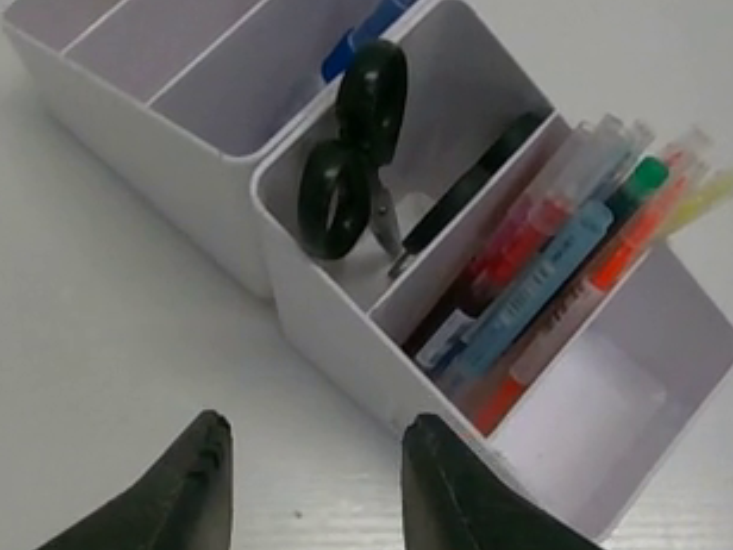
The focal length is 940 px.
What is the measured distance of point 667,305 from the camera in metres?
0.336

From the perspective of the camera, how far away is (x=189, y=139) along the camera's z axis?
0.278 metres

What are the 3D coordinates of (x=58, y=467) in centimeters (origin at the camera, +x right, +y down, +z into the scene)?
(-12.2, 7.6, 36.3)

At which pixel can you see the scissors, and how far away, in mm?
[351,151], 254 mm

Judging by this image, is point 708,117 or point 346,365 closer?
point 346,365

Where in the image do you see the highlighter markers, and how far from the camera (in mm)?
(581, 246), 290 mm

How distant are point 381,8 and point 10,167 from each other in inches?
7.61

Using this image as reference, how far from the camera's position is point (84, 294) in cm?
38.8

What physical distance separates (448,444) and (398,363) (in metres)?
0.155

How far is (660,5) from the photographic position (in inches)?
17.90

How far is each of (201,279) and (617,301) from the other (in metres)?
0.168

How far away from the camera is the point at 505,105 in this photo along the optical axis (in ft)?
1.016

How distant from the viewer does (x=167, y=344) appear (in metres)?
0.382

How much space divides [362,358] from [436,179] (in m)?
0.070

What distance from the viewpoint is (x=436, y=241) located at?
28.3 centimetres

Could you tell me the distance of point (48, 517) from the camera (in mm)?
356

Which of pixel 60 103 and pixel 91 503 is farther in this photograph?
pixel 60 103

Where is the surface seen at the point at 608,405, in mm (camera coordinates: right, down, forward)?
(97, 53, 379)

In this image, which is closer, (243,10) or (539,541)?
(539,541)
